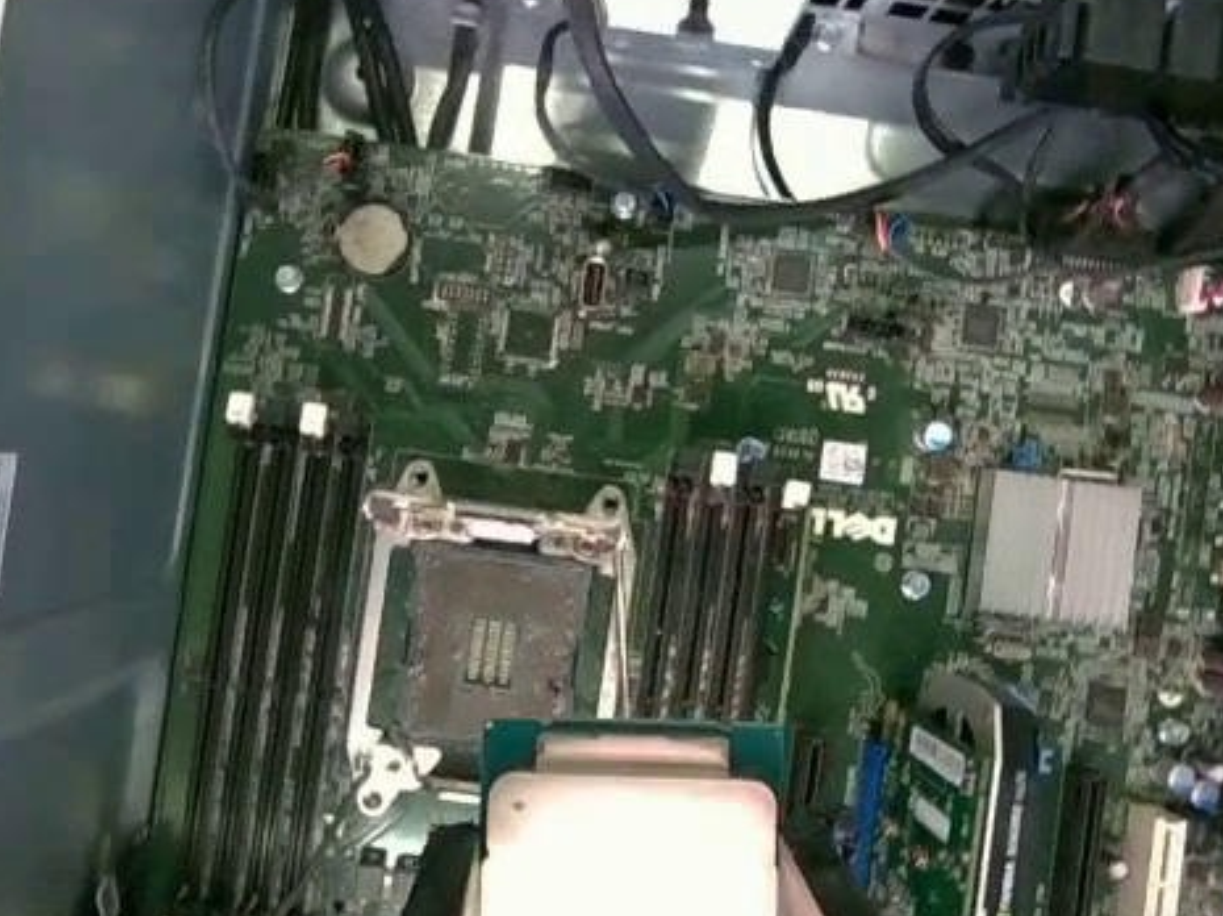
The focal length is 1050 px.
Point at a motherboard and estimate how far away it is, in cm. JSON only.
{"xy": [558, 456], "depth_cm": 30.8}
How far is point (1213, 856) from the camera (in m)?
0.303
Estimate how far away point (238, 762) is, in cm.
30.1
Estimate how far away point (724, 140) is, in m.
0.326
